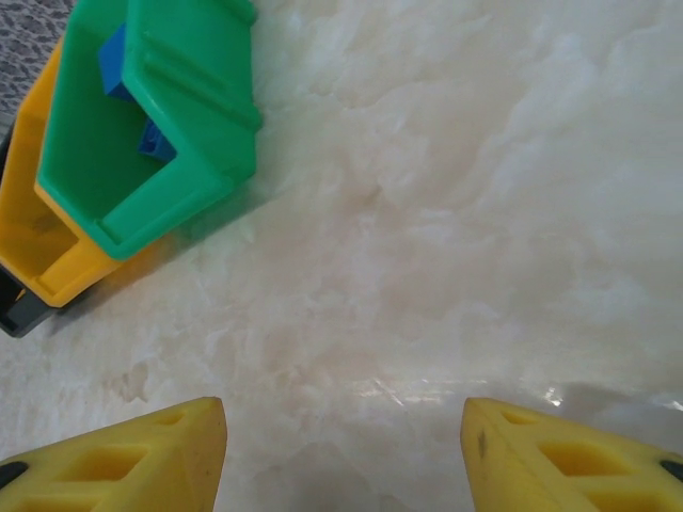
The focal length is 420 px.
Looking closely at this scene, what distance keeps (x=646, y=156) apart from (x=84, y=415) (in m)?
0.396

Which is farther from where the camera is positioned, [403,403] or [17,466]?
[403,403]

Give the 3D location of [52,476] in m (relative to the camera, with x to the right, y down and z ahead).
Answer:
(-0.042, 0.031, 0.060)

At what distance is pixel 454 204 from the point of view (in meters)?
0.153

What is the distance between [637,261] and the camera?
11.2 cm

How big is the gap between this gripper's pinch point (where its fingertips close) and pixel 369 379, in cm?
7.0

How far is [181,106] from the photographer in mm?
202

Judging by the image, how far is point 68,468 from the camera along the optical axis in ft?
0.208

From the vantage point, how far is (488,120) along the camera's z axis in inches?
5.96

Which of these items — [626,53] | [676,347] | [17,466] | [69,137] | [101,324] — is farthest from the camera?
[101,324]

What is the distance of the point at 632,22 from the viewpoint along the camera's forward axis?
126 mm

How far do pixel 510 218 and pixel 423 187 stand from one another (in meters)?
0.038

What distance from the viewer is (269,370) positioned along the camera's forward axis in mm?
201

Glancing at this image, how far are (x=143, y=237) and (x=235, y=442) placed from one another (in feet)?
0.430

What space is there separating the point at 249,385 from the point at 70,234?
26.1cm

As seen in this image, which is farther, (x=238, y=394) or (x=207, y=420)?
(x=238, y=394)

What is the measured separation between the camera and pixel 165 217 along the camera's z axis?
234 mm

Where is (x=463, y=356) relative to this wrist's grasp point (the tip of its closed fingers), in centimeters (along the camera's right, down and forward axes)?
(4.0, -0.3, 4.6)

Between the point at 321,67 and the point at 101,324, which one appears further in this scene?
the point at 101,324

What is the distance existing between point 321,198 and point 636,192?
126mm

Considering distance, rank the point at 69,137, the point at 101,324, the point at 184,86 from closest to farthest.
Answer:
the point at 184,86 → the point at 69,137 → the point at 101,324

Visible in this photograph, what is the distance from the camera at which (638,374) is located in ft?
0.352

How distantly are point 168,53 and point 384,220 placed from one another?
0.446ft

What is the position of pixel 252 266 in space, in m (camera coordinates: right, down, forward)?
(-0.048, 0.003, 0.227)

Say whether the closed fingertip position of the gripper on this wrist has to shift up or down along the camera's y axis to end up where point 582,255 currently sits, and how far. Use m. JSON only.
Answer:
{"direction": "up", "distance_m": 0.037}

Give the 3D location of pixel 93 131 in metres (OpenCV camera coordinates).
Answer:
(-0.167, -0.087, 0.280)

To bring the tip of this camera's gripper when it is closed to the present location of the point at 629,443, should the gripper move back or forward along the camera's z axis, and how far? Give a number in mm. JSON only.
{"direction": "back", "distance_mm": 25}
